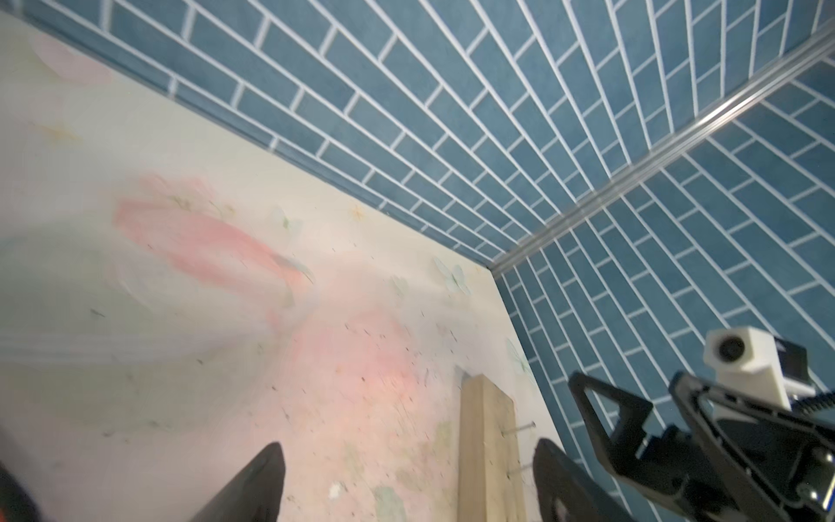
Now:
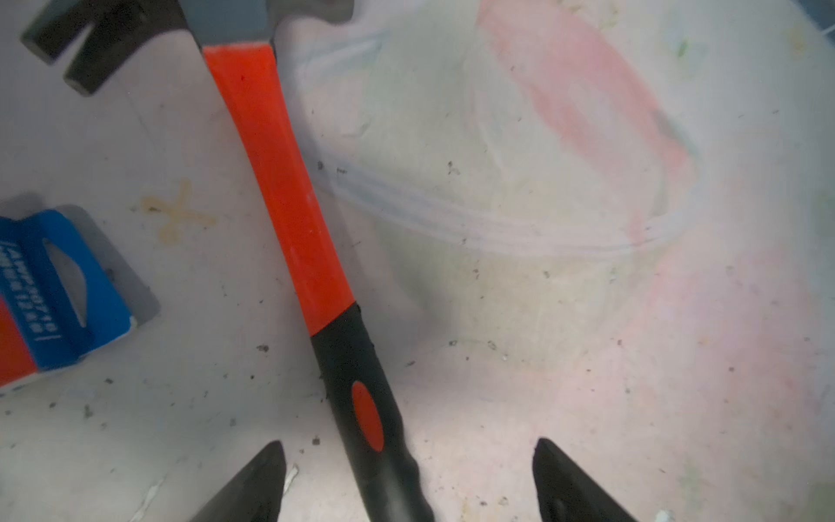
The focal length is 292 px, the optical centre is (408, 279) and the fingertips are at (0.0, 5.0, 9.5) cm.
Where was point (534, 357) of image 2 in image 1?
[197, 420]
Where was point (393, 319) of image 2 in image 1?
[33, 434]
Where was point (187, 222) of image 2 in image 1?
out of view
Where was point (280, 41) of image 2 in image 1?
out of view
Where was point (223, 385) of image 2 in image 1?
out of view
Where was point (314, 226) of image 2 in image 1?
out of view
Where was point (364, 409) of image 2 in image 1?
out of view
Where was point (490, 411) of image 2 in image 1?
[156, 472]
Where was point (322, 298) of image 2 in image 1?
out of view
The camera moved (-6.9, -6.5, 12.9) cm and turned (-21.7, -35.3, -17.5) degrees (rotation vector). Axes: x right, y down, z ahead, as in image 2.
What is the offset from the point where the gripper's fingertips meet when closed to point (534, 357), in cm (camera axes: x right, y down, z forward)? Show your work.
In image 1: (197, 420)
Lens distortion: small
Corrected for the turn = (197, 420) rotated by (21.7, 35.3, 17.5) degrees = (401, 256)
Shift in x = 401 − 534 = -133 px
Pixels from centre = 401 − 408 = -7 px
Depth = (focal length × move right − pixels from centre × move ahead) ÷ shift = (292 × (-6.9) − (-7) × 12.9) ÷ (-133) = (-2014.8 − (-90.3)) ÷ (-133) = -1924.5 ÷ (-133) = 14.5 cm
Right of the camera ≈ 6.2 cm
Down from the camera ≈ 3.6 cm
Offset = (right, down, depth) − fingertips = (6.2, 3.6, 14.5) − (0.0, 5.0, 9.5) = (6.2, -1.4, 5.0) cm
Between the fingers? no
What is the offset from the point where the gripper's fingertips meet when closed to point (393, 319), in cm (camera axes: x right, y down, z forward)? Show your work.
In image 1: (33, 434)
Lens distortion: small, but non-square pixels can throw off triangulation
Depth ≈ 12.7 cm
Right of the camera = (x − centre x) × depth ÷ focal length = (393 − 408) × 12.7 ÷ 292 = -0.7 cm
Down from the camera = (y − centre y) × depth ÷ focal length = (319 − 279) × 12.7 ÷ 292 = 1.7 cm
Offset = (right, down, depth) − fingertips = (-0.7, 1.7, 12.7) − (0.0, 5.0, 9.5) = (-0.7, -3.3, 3.2) cm
Between the fingers? no
